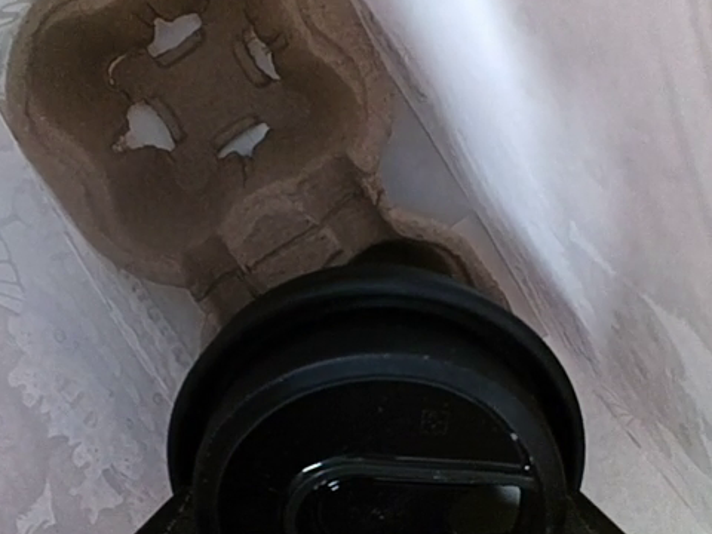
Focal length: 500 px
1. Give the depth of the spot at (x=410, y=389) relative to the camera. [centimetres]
Approx. 7.7 centimetres.
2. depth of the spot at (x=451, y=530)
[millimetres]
Approx. 82 millimetres.
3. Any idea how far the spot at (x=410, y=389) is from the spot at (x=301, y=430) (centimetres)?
Approx. 1.9 centimetres.
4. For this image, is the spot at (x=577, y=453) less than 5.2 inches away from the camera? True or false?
True.
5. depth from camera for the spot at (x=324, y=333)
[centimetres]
Approx. 8.2 centimetres.
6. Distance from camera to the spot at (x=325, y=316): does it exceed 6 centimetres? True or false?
True.
